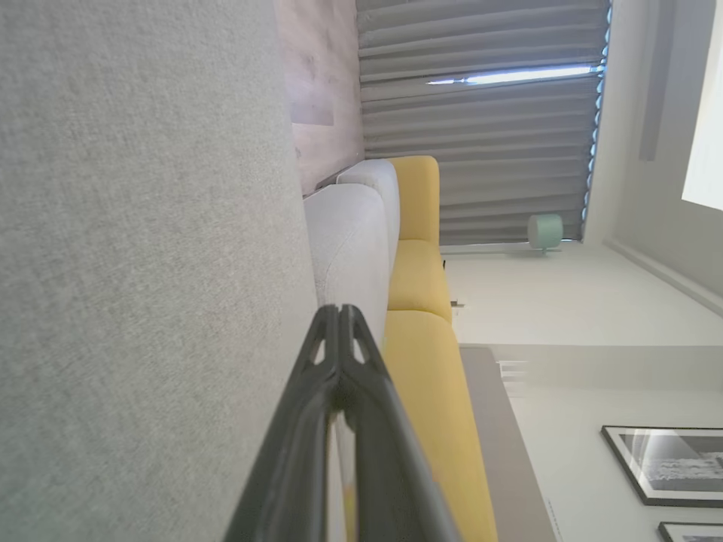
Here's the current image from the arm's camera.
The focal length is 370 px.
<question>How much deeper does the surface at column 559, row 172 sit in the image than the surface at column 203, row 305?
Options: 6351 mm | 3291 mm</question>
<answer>3291 mm</answer>
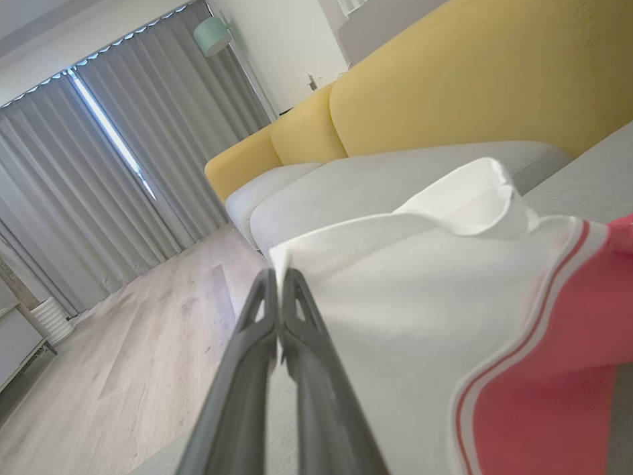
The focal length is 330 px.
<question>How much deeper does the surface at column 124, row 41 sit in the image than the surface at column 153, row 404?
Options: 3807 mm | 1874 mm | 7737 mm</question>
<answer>1874 mm</answer>
